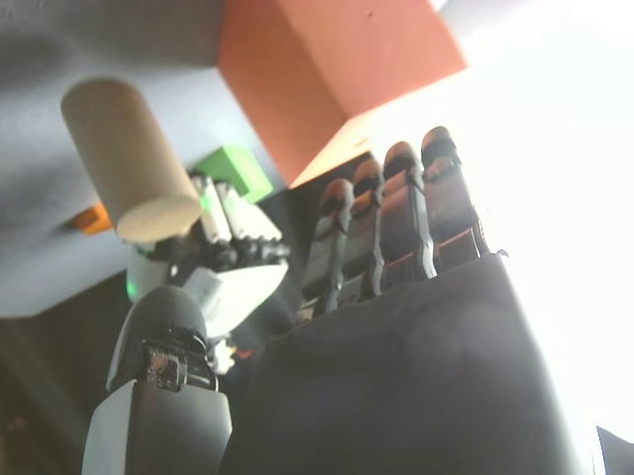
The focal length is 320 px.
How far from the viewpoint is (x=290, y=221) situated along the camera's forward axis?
2.904 ft

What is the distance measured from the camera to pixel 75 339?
0.670m

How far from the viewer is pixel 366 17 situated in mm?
171

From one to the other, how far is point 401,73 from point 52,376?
0.852m

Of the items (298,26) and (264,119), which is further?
(264,119)

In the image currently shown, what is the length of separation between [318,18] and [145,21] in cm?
9.1

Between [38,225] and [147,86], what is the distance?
7.77 inches

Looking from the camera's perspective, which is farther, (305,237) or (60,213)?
(305,237)

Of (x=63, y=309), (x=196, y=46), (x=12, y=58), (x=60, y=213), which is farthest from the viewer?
(x=63, y=309)

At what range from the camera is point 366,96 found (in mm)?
164

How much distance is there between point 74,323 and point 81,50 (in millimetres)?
708

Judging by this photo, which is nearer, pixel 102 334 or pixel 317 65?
pixel 317 65

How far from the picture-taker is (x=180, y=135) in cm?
30.5

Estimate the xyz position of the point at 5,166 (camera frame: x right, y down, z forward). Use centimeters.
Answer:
(-21.5, -5.5, 20.4)

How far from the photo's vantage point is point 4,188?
0.223 m

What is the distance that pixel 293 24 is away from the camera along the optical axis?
156 mm

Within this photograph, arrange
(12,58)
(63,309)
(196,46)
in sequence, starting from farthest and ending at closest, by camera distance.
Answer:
(63,309) > (196,46) > (12,58)

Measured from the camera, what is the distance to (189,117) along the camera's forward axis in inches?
11.14

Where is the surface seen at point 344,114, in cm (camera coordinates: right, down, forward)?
(0.2, -6.7, 15.8)

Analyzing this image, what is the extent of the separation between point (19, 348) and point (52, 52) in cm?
74.5

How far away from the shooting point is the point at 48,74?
0.531 ft

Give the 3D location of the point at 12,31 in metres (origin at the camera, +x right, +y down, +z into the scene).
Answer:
(-0.138, -0.094, 0.131)

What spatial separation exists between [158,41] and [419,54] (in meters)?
0.149
